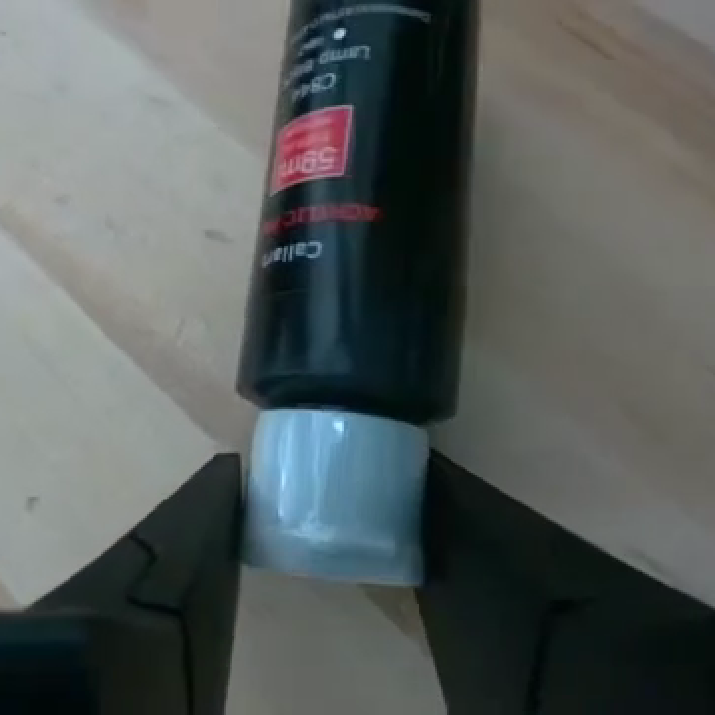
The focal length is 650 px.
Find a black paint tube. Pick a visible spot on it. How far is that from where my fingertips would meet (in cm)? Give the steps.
Where the fingertips would meet: pixel (325, 476), depth: about 11.0 cm
Black paint tube: pixel (354, 306), depth: about 8.7 cm
Forward = object depth - fingertip depth = 8.7 - 11.0 = -2.3 cm
Right of the fingertips: about 0.2 cm
Down from the fingertips: about -2.7 cm
Straight-line distance = sqrt(forward^2 + right^2 + down^2) = sqrt((-2.3)^2 + 0.2^2 + (-2.7)^2) = 3.6 cm
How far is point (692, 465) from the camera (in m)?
0.108
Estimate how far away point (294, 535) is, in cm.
8.5
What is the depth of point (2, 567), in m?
0.113
